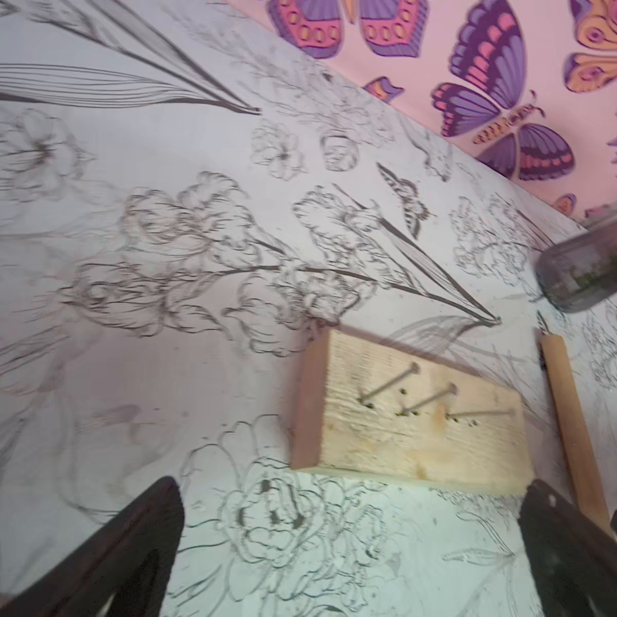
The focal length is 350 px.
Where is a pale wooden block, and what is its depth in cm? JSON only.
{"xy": [351, 440], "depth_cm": 20.7}
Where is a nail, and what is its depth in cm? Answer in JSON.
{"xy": [413, 369], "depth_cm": 25.7}
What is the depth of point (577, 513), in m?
0.077
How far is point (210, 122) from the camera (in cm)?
29.0
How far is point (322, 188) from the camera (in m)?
0.336
